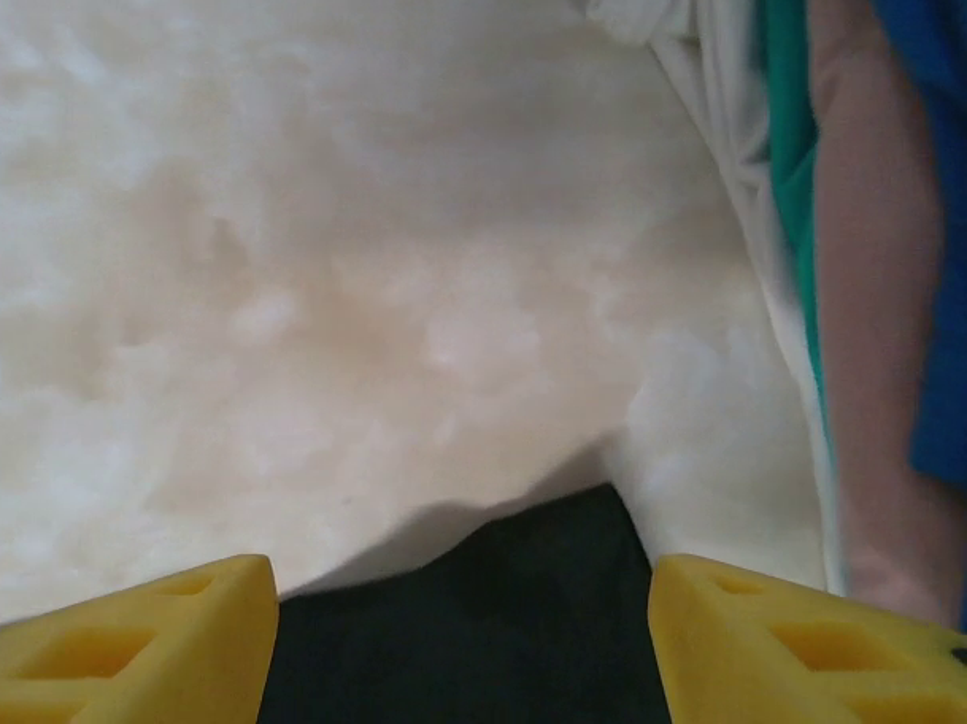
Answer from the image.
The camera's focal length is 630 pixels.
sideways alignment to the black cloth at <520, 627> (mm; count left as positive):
-15
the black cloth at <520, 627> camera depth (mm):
159
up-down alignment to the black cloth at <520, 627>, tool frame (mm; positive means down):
61
